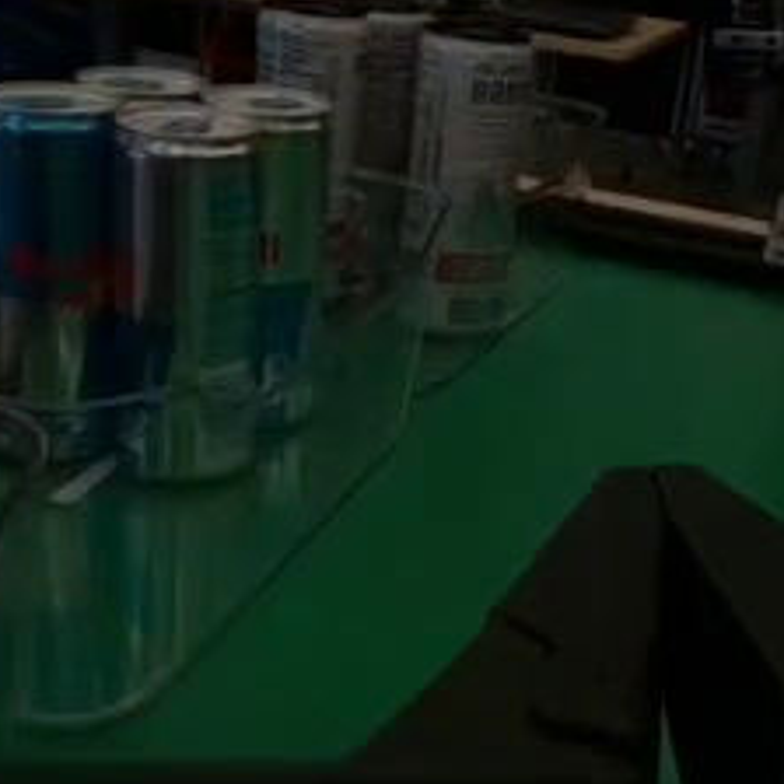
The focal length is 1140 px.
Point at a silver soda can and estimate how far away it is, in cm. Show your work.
Pixel: (477, 54)
Edges: (455, 329), (483, 22)
Apparent size = sqrt((483 - 455)^2 + (329 - 22)^2) = 308 px
Actual size: about 15.6 cm
Depth = focal length * actual size / apparent size = 1140 * 15.6 / 308 = 57.7 cm
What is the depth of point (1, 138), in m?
0.389
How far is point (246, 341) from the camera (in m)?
0.435
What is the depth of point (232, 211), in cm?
40.6
